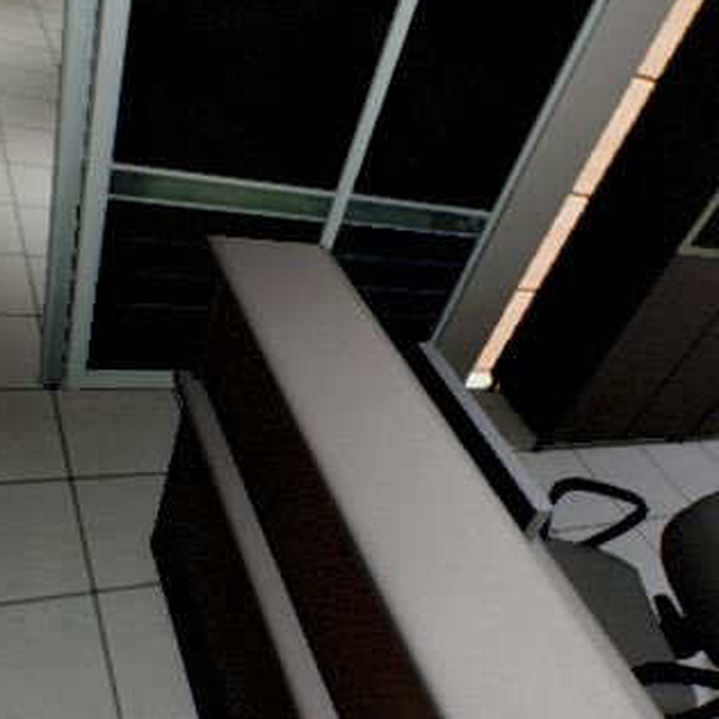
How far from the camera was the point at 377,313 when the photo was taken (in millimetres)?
3412

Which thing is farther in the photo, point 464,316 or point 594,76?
point 464,316

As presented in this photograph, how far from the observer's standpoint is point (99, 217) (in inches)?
101

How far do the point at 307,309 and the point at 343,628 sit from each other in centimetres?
72

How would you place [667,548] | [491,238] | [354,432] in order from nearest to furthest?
[354,432], [667,548], [491,238]

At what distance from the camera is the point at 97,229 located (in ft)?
8.45

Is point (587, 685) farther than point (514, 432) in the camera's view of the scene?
No

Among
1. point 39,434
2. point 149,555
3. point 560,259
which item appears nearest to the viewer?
point 149,555

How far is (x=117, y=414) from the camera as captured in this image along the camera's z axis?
2.92m

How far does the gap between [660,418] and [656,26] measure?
1.87m

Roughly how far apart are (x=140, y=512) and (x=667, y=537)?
1.76 meters

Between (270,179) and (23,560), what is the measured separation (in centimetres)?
159

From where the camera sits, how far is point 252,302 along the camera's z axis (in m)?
1.63

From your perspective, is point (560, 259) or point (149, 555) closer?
point (149, 555)

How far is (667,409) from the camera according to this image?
3882 mm

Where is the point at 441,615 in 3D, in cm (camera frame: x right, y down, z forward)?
(12, 40, 109)

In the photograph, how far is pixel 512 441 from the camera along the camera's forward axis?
3.72 m

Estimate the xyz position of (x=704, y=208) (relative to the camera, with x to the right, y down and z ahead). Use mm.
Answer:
(1302, -546, 2961)

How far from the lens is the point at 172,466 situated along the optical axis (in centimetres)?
223

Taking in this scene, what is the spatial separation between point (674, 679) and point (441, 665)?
3.17 feet

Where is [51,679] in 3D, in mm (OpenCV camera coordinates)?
(-889, 925, 1955)

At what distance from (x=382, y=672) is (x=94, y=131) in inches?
75.8

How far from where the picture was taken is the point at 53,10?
6667mm
